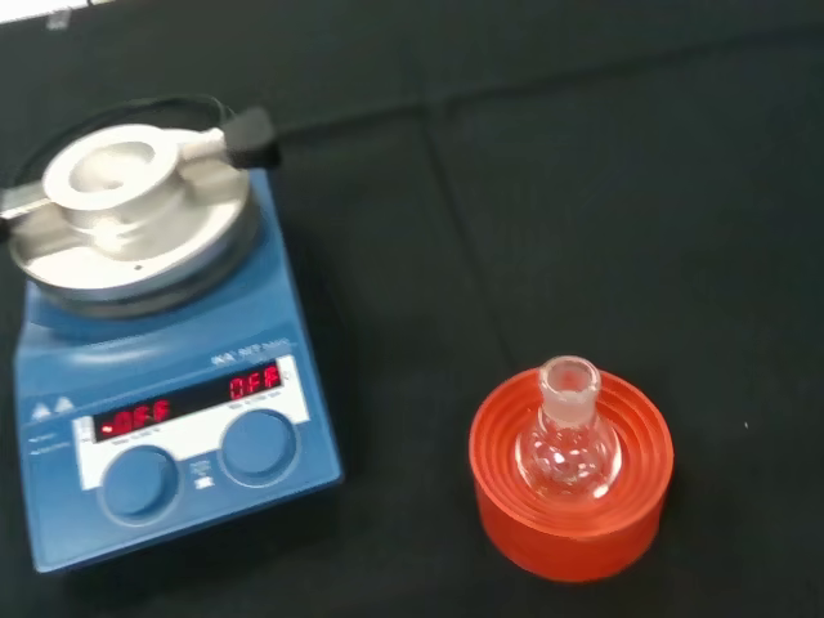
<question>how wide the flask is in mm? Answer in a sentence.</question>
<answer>From the image, the width of the flask is estimated at 39 mm.</answer>
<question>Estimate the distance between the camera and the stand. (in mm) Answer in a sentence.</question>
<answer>As far as I can tell, the stand is 371 mm from the camera.</answer>
